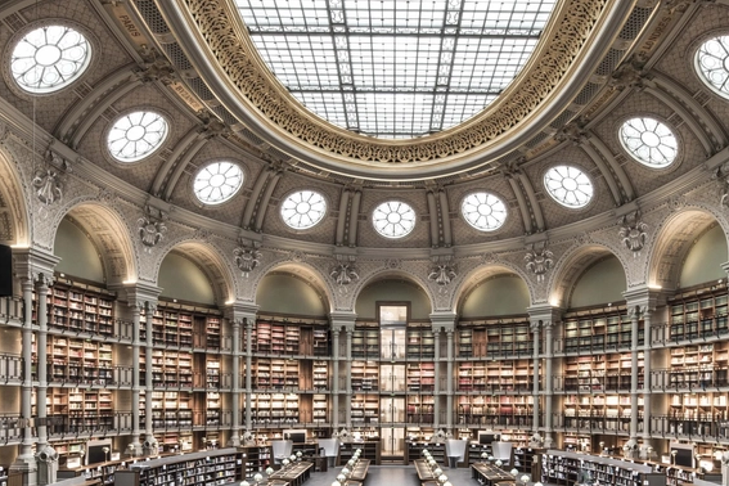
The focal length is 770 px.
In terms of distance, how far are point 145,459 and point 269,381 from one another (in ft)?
28.3

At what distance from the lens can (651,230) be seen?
24.5 metres

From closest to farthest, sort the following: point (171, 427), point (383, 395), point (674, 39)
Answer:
point (674, 39) → point (171, 427) → point (383, 395)

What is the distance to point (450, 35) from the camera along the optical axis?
21.1m

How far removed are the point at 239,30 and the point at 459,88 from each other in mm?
7694

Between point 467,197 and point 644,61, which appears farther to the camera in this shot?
point 467,197

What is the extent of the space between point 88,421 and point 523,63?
53.8 feet

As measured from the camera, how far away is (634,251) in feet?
82.8

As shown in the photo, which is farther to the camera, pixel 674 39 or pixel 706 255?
pixel 706 255

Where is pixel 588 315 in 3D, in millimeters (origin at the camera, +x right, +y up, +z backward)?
(8427, -2736, -28621)

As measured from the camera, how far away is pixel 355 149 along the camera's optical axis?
90.8 ft

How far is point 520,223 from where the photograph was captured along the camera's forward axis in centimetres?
2981

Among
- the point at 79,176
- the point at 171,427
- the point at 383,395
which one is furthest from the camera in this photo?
the point at 383,395

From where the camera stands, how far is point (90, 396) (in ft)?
77.2

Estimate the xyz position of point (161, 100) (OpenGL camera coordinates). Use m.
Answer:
(-5.77, 4.03, -21.99)

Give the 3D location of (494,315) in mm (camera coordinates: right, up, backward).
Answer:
(5473, -3062, -32108)

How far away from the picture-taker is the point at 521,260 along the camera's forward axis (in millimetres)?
30089

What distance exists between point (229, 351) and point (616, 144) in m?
15.7

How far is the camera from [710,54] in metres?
18.4

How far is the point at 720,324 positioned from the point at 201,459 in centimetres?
1633

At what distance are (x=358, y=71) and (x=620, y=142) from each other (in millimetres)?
8368

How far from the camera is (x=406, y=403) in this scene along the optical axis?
32217 millimetres
